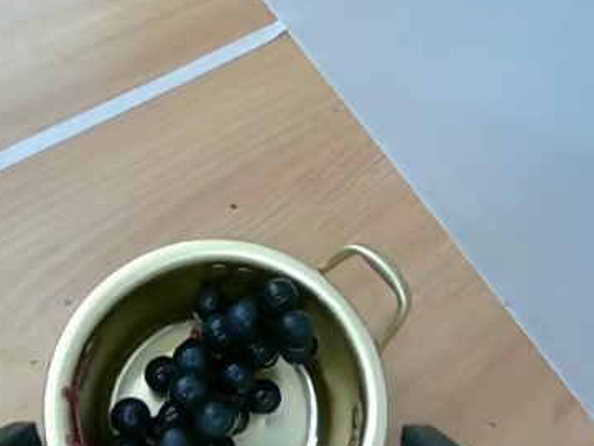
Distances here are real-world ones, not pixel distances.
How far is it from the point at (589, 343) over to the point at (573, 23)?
19.1 cm
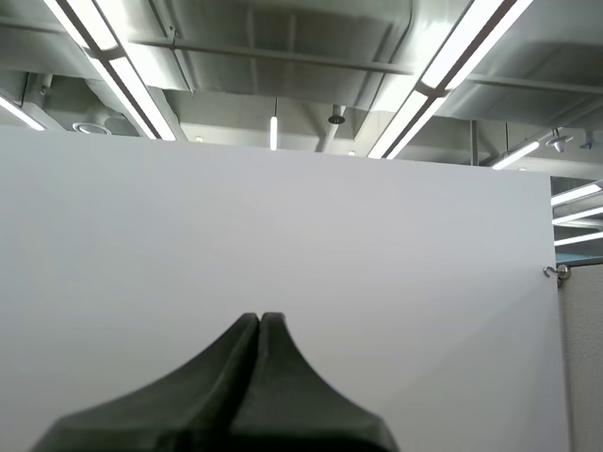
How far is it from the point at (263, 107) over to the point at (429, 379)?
317.4 cm
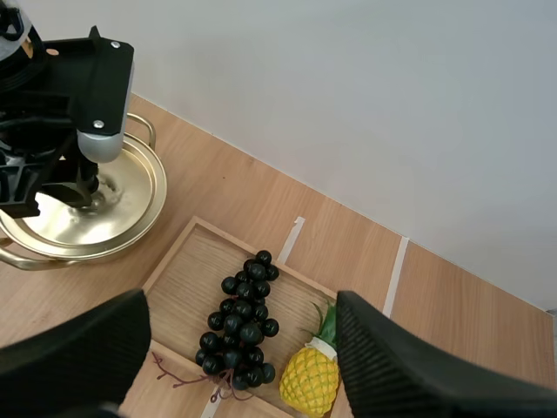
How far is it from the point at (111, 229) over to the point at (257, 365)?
21.1 cm
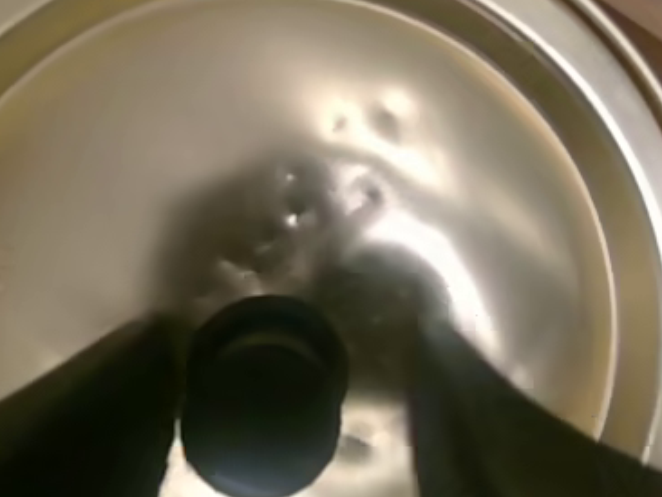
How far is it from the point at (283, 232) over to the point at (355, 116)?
2.7 cm
